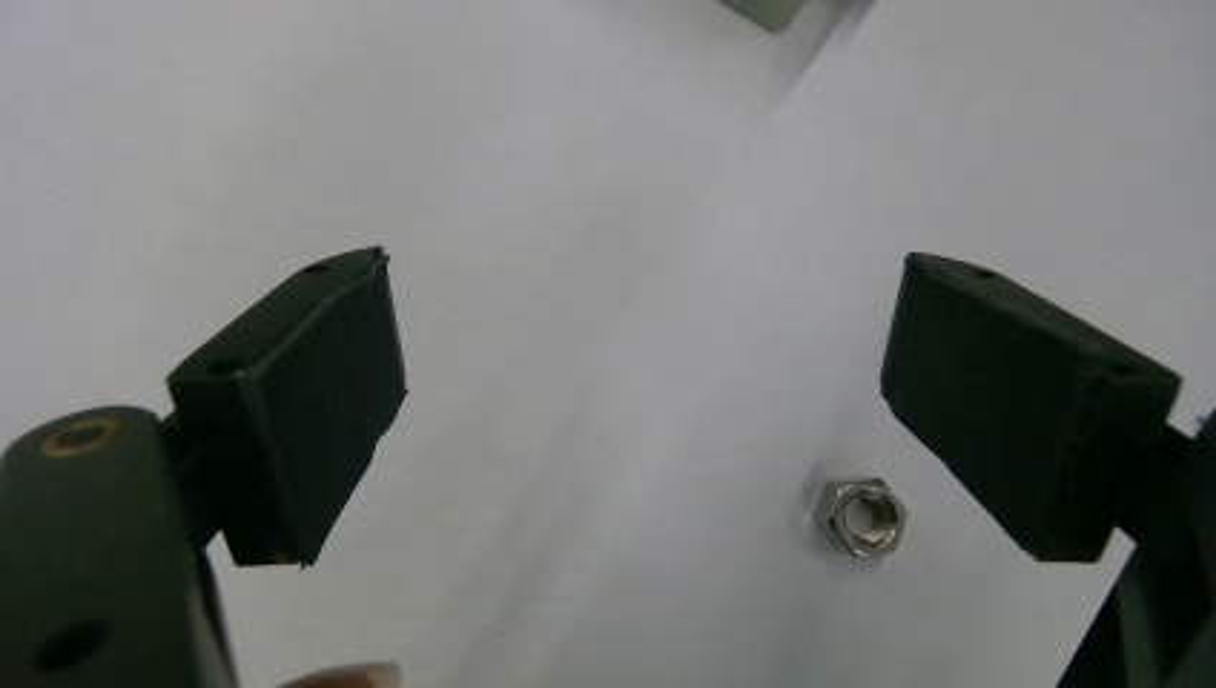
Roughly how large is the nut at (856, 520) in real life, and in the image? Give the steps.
True span: about 2.1 cm
Endpoints: (836, 541), (889, 488)
Span in the image = sqrt((889 - 836)^2 + (541 - 488)^2) = 75 px
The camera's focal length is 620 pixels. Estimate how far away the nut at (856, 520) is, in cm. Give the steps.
Depth = focal length * true span / span in the image = 620 * 2.1 / 75 = 17.4 cm
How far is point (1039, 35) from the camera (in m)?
0.21
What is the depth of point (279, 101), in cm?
20.4
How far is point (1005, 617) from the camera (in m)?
0.18
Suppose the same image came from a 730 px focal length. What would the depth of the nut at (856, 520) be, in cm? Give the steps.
Depth = focal length * true span / span in the image = 730 * 2.1 / 75 = 20.4 cm
